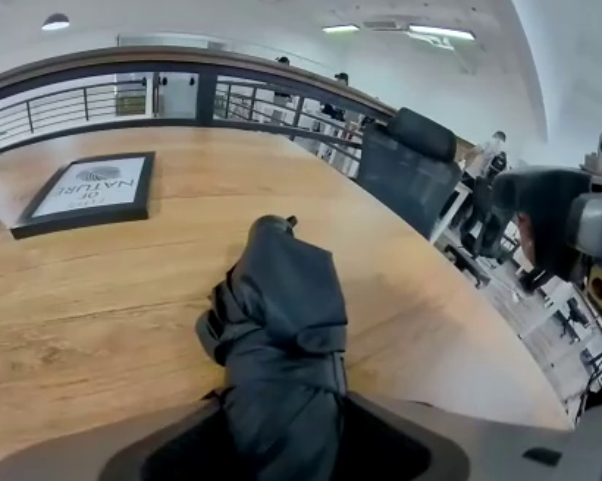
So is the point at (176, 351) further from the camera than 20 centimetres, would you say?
Nope
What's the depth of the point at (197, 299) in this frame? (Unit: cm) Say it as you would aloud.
Fourteen centimetres
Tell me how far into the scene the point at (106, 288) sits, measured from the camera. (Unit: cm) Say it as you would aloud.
Thirteen centimetres
